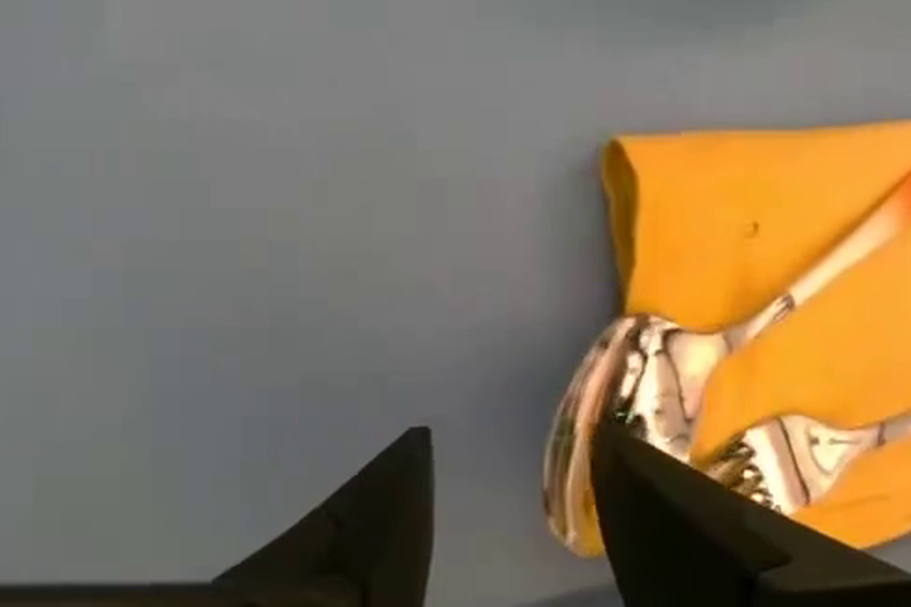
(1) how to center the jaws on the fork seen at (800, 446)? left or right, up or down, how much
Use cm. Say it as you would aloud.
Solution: eight centimetres to the right; two centimetres down
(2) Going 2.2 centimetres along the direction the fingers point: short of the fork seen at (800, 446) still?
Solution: yes
